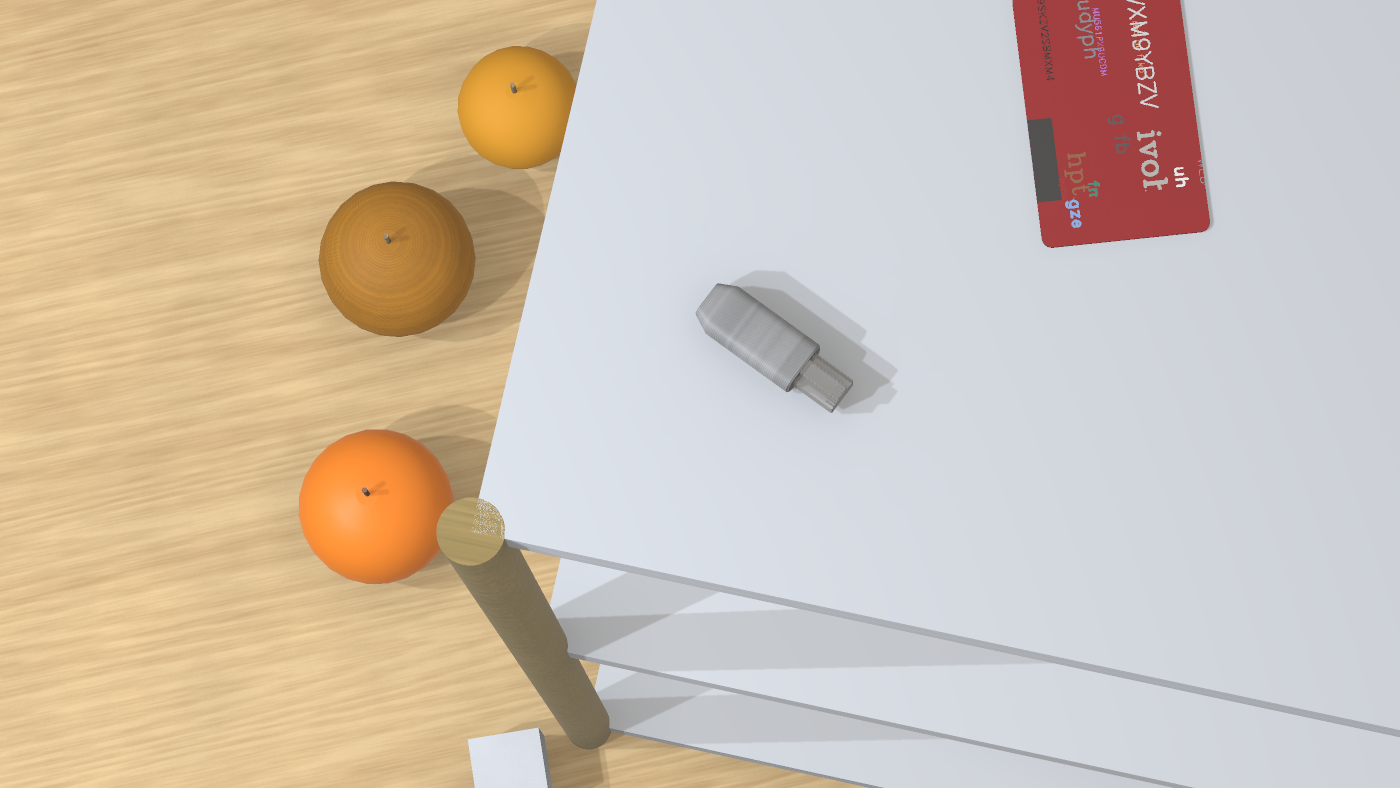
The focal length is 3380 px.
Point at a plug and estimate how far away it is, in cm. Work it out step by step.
Position in the image: (771, 345)
Edges: (706, 298), (843, 397)
Span in the image = √((843 - 706)² + (397 - 298)²) = 169 px
Real span ≈ 5.4 cm
Depth = focal length × real span / span in the image = 3380 × 5.4 / 169 = 108.0 cm
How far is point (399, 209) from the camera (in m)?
1.604
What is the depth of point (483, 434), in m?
1.648
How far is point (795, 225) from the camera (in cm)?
108.5
